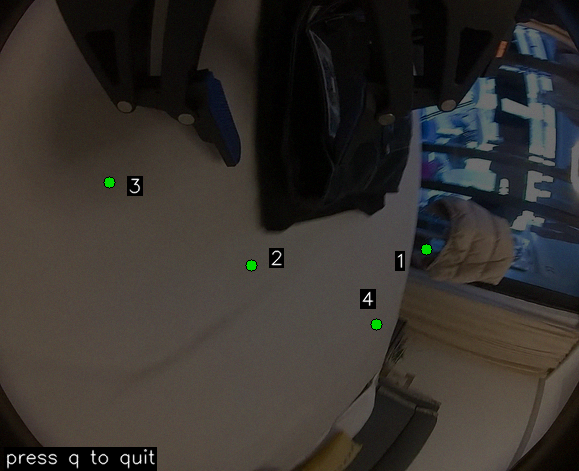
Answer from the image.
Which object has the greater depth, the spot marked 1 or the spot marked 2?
The spot marked 1.
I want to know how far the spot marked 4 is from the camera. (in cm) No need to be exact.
55 cm.
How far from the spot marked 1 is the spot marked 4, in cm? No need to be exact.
96 cm.
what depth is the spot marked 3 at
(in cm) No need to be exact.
8 cm.
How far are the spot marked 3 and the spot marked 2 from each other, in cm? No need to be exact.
11 cm.
